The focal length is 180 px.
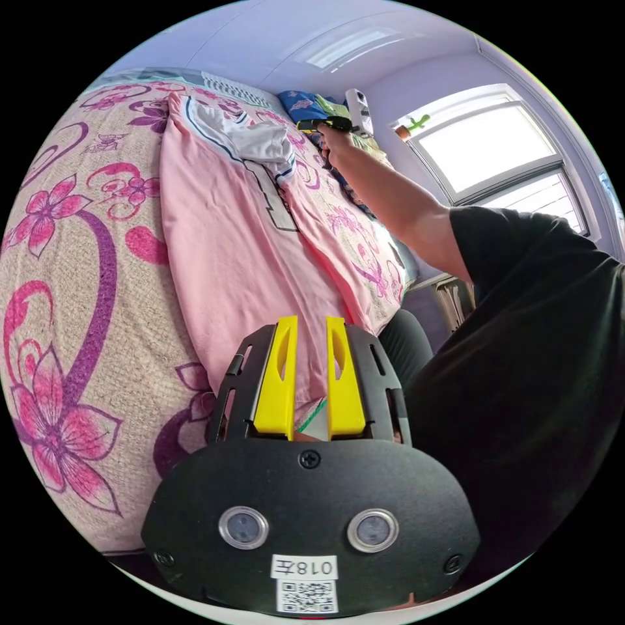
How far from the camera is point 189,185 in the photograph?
18.6 cm

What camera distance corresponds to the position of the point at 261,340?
99 mm

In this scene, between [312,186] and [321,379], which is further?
[312,186]

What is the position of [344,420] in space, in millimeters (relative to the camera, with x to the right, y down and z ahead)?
(11, 39, 63)

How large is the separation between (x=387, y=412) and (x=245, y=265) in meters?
0.218

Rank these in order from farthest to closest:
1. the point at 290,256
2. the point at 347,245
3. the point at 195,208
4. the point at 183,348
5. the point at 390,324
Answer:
the point at 390,324 → the point at 347,245 → the point at 290,256 → the point at 195,208 → the point at 183,348

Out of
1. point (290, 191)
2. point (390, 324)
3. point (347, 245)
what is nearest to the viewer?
point (290, 191)

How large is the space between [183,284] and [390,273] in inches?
28.95

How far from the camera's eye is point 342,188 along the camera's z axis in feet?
2.355

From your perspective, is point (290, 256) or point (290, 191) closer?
point (290, 256)

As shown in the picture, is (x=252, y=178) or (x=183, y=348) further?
(x=252, y=178)

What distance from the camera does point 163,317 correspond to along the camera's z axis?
133 millimetres

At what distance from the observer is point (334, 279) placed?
358 millimetres

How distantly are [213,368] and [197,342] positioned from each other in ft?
0.091

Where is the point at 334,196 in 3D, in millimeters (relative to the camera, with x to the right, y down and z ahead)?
(74, -463, 613)

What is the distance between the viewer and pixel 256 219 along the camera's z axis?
0.810 feet

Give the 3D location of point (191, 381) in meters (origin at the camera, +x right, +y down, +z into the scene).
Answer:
(-0.109, 0.057, 0.135)

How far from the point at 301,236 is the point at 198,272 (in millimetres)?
242

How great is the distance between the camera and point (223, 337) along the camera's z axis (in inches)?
6.43

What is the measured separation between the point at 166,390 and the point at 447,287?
118.3 cm

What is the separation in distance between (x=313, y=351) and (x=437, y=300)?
0.992 m

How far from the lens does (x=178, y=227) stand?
16.5 cm

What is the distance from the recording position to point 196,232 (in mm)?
182
